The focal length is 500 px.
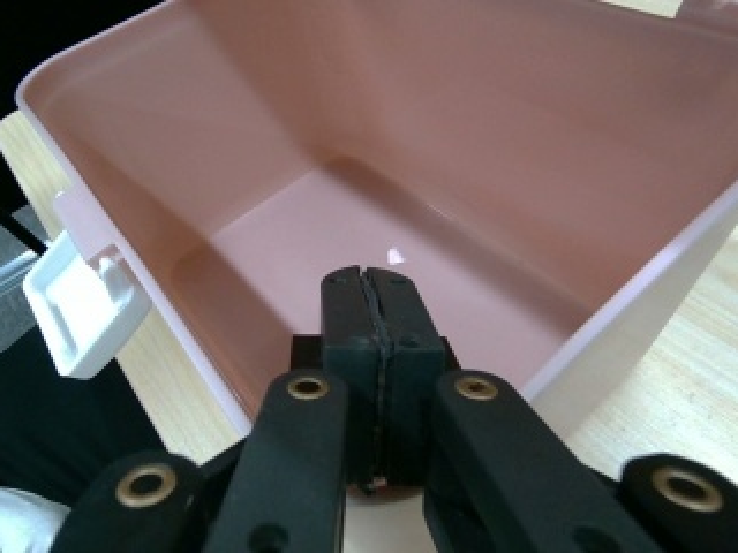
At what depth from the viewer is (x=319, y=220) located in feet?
0.95

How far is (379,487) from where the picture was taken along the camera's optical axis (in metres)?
0.09

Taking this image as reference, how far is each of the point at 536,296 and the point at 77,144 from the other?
0.22 m

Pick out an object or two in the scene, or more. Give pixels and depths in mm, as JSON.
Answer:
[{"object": "white latch", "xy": [79, 305], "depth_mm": 142}]

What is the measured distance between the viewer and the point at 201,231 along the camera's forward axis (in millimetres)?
280

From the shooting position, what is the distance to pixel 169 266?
0.894ft

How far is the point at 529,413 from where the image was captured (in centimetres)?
6.8

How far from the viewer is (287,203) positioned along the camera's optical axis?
0.985ft

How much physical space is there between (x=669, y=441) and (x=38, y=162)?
1.431ft

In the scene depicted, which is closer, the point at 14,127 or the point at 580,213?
the point at 580,213

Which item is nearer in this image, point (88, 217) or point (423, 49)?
point (88, 217)

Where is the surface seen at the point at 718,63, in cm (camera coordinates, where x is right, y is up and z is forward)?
(9.0, 5.6, 14.0)

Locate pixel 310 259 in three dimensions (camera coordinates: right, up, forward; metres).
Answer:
(-0.033, 0.009, 0.274)

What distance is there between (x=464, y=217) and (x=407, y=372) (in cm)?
19.9

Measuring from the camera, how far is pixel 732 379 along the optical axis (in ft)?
0.70

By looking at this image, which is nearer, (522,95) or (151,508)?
(151,508)

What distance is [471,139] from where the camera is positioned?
0.758 ft

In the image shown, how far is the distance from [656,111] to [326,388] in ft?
0.47
